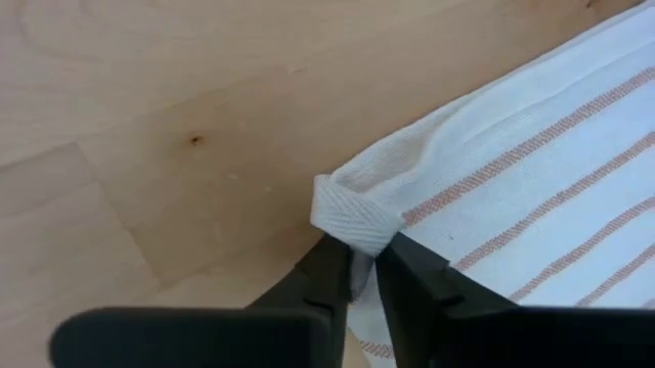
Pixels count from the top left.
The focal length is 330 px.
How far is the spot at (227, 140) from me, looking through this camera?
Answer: 0.094 m
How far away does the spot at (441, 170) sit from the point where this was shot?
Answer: 0.115 m
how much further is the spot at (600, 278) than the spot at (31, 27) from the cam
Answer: 0.081 m
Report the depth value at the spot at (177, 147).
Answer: 0.090 m
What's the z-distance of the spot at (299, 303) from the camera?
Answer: 0.060 m
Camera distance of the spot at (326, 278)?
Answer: 0.070 m
